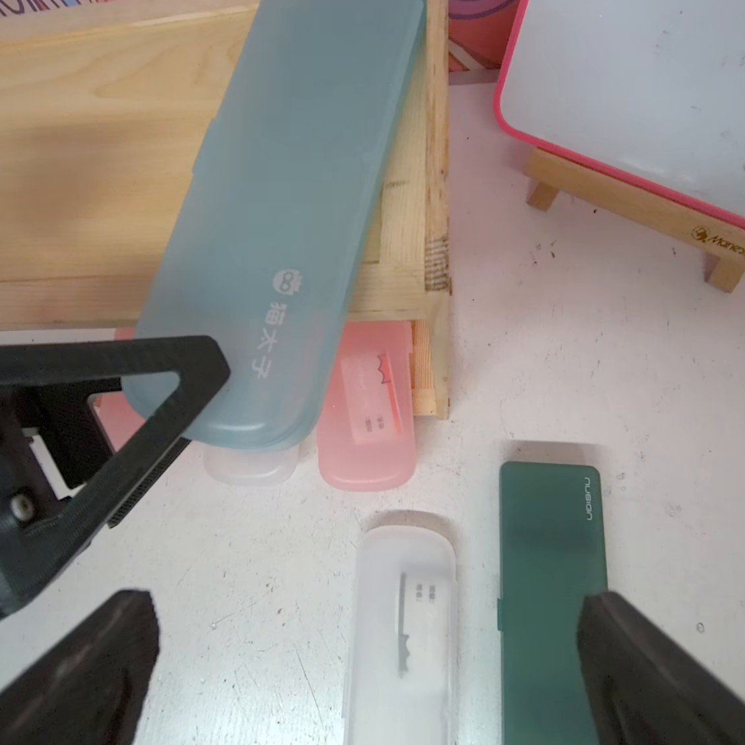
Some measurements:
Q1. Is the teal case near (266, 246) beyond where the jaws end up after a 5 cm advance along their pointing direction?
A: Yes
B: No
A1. A

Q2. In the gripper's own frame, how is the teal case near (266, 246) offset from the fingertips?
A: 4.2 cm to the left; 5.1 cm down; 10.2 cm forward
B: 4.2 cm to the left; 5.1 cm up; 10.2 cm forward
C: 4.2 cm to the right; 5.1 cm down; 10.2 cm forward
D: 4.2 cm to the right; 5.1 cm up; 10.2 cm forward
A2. B

